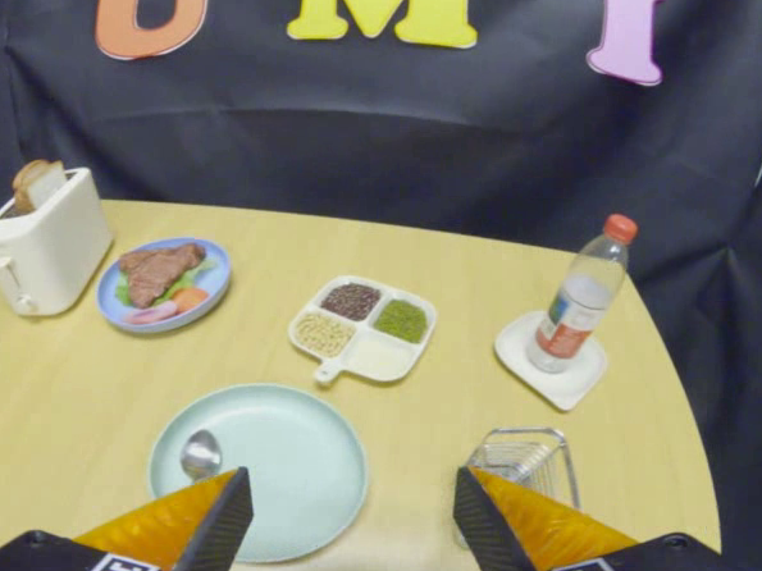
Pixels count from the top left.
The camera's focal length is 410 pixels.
Which is farther away in this picture, the white coaster seen at (514, 356) or the bottle seen at (583, 297)?
A) the white coaster
B) the bottle
Answer:
A
Figure out whether the spoon seen at (200, 455) or the white toaster seen at (45, 246) is nearer the camera.
A) the spoon
B) the white toaster
Answer:
A
Which is farther away in this picture, the blue dish seen at (211, 278) or the white tray seen at (378, 355)?
A) the white tray
B) the blue dish
Answer:
B
I'm about to grab the white tray seen at (378, 355). How wide is it?
A) 162 mm
B) 284 mm
Answer:
A
